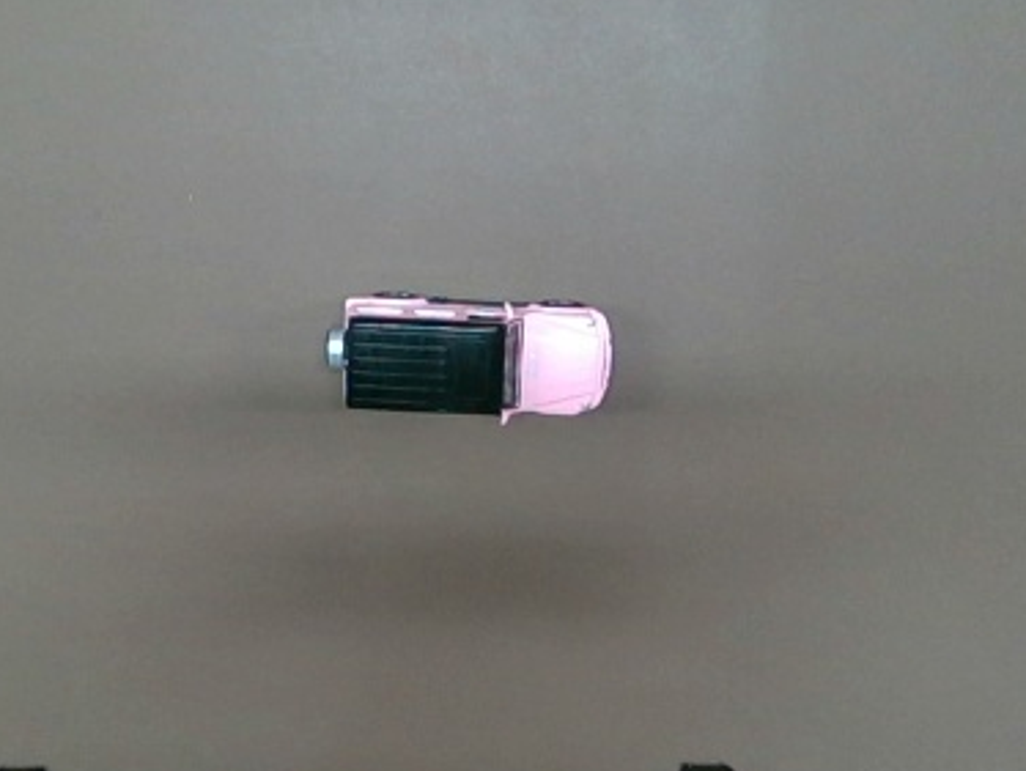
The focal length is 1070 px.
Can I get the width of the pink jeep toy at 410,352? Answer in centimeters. 5.1
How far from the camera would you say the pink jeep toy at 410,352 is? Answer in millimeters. 473
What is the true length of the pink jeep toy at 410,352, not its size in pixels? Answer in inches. 5.2
